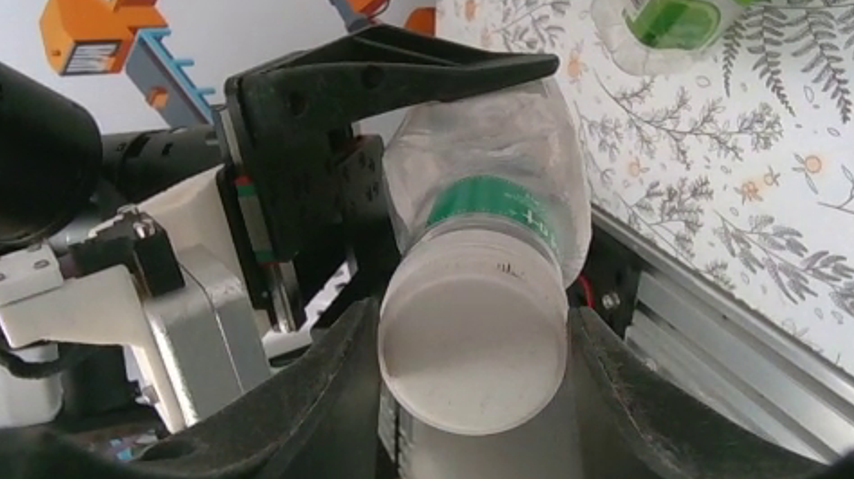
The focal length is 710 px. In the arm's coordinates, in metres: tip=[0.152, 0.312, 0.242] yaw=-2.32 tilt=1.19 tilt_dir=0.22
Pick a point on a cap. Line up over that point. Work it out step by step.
Cap: pixel (471, 352)
Spot straight below the gripper: right of the picture
Gap right in the picture ≈ 0.011 m (as if seen from straight overhead; perspective puts the point's pixel left of the landing spot)
Gap up in the picture ≈ -0.002 m
Picture right, in the arm's axes = (cos(yaw), sin(yaw)) = (cos(-2.32), sin(-2.32)) = (-0.681, -0.732)
Picture up, in the arm's axes = (-sin(yaw), cos(yaw)) = (0.732, -0.681)
Move = gap right × picture right + gap up × picture up = 0.011 × (-0.681, -0.732) + (-0.002) × (0.732, -0.681) = (-0.009, -0.007) m
Target = tip + move = (0.152, 0.312) + (-0.009, -0.007) = (0.143, 0.305) m
Length of the move = √((-0.009)² + (-0.007)²) = 0.011 m
Lined up before the move (within 0.02 m)? 0.011 < 0.02, so yes
